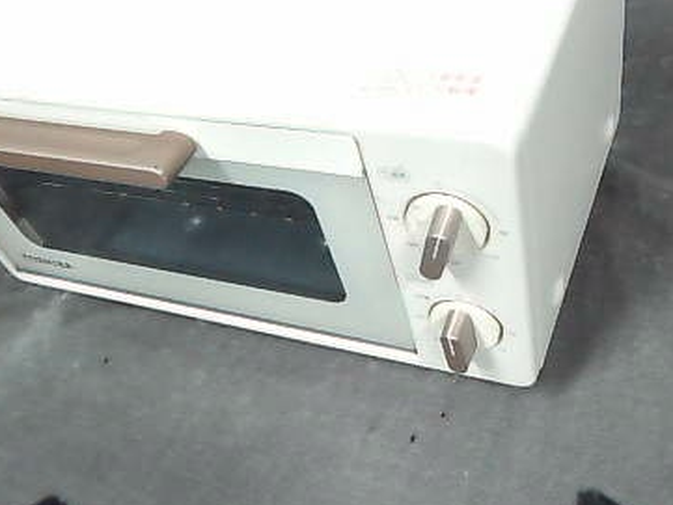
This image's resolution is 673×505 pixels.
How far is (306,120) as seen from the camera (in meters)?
0.344

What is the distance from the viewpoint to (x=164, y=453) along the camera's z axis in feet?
1.626

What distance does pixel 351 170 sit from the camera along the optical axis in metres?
0.356

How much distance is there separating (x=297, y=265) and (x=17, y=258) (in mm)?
231

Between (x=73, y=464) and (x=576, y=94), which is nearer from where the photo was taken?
(x=576, y=94)

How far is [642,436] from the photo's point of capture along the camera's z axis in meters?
0.438

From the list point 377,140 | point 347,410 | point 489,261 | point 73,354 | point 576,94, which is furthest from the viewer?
point 73,354

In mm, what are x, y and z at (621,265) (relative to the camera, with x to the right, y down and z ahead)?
(171, 8, 509)

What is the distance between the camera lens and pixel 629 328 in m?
0.480

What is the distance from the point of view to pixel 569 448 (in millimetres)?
442

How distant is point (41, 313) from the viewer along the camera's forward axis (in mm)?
593

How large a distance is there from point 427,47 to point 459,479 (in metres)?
0.227

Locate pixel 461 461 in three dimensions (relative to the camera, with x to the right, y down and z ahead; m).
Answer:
(0.068, 0.114, 0.451)

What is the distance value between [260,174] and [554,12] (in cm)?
14.0

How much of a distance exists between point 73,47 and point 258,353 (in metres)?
0.213

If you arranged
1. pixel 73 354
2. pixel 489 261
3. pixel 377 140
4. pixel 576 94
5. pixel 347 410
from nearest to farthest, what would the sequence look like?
pixel 377 140, pixel 489 261, pixel 576 94, pixel 347 410, pixel 73 354

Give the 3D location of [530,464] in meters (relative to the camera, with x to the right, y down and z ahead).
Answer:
(0.103, 0.113, 0.441)

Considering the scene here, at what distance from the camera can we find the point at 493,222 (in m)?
0.347

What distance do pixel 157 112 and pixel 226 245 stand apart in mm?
106

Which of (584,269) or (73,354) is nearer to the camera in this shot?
(584,269)

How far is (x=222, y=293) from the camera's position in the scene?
49.9 centimetres

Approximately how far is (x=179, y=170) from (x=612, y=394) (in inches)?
10.24
